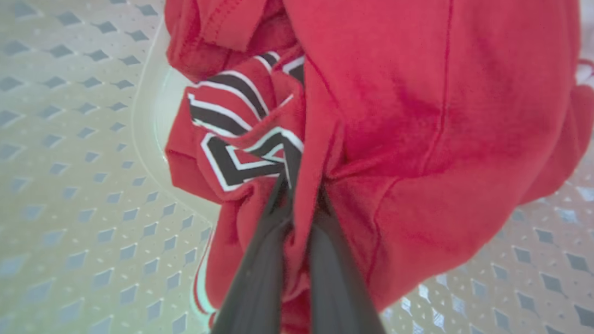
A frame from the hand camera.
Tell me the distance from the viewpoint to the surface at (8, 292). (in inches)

4.2 in

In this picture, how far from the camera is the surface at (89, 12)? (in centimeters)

9.7 cm

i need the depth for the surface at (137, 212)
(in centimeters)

16.1 cm

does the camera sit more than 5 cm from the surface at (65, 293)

Yes

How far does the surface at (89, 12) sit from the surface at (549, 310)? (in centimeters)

20.7 cm

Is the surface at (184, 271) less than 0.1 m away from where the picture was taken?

No

